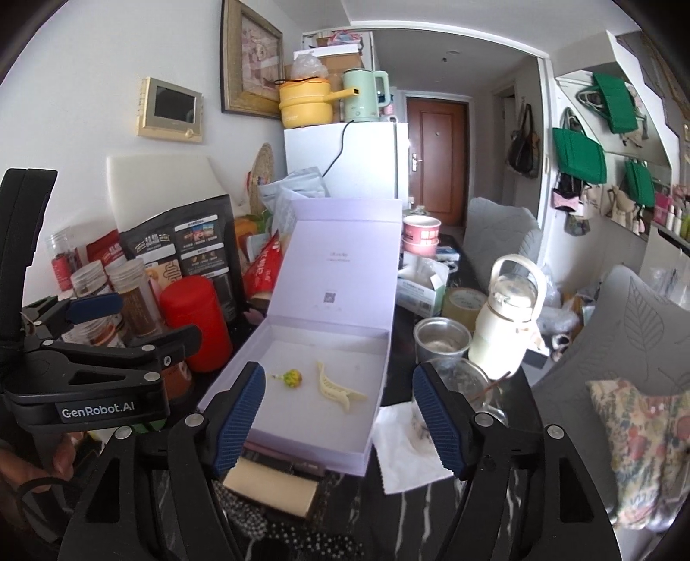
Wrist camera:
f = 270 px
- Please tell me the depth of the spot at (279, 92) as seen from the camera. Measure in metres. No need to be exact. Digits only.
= 0.88
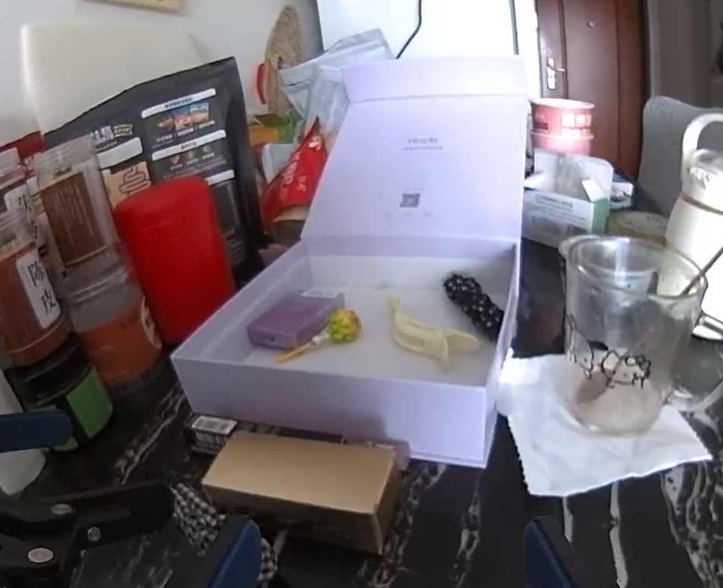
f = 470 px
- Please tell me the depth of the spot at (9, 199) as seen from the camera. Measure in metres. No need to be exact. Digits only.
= 0.32
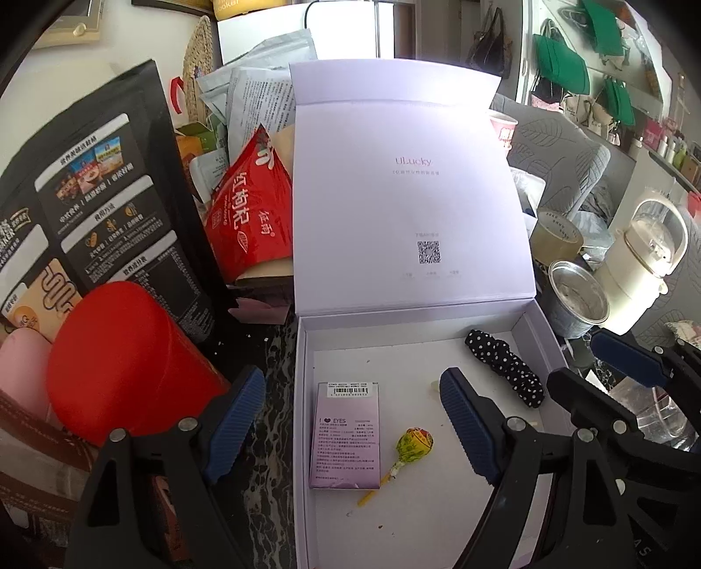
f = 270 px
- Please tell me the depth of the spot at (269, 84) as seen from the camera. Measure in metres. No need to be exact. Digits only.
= 0.26
